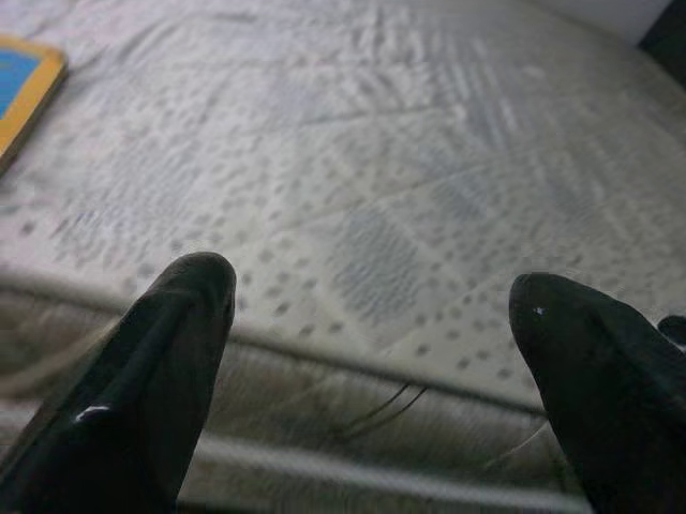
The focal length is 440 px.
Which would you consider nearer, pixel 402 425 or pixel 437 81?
pixel 402 425

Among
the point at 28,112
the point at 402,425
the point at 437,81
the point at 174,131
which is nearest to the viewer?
the point at 402,425

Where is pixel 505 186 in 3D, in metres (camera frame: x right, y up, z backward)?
(0.154, 0.070, -0.422)

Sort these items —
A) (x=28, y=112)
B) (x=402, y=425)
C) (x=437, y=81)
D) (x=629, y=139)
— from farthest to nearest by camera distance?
(x=629, y=139)
(x=437, y=81)
(x=28, y=112)
(x=402, y=425)

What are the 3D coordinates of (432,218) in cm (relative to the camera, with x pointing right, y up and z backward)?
(6.7, 3.1, -34.3)

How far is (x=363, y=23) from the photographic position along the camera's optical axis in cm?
60.0

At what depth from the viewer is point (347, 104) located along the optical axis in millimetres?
425

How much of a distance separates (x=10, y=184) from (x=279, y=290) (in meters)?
0.156

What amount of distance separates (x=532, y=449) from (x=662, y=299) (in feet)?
0.760

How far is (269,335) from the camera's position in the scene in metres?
0.224

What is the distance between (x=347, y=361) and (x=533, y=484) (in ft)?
0.482

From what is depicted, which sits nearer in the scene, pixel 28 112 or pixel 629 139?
pixel 28 112

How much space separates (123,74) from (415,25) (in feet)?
1.621

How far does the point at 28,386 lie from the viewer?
0.203 meters

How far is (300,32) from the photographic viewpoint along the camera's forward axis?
50.2 cm

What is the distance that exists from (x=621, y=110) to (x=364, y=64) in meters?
0.561

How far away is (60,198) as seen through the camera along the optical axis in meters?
0.239

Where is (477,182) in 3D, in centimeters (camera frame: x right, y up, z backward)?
(12.2, 7.2, -40.8)

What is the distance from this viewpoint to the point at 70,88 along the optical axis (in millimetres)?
304

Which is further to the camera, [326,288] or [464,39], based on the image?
[464,39]

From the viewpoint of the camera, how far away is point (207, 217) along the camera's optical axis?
265 millimetres

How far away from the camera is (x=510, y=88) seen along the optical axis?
0.634 metres

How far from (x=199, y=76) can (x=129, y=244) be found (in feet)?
0.657
